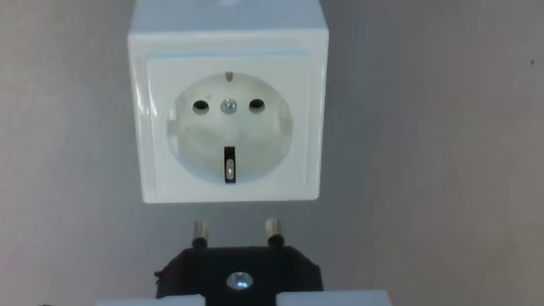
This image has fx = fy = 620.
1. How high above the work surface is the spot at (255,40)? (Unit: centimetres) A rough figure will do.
about 5 cm
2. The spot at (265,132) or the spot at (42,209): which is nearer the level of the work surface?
the spot at (42,209)
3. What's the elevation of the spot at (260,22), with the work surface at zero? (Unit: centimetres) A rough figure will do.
about 4 cm
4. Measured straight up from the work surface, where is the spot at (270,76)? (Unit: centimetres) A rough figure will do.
about 5 cm
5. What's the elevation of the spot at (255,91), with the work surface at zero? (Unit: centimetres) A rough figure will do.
about 4 cm
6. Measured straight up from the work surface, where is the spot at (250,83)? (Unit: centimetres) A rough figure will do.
about 4 cm
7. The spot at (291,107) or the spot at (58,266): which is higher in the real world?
the spot at (291,107)
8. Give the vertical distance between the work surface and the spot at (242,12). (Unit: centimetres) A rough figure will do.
about 3 cm
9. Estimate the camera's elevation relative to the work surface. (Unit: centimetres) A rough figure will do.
about 22 cm
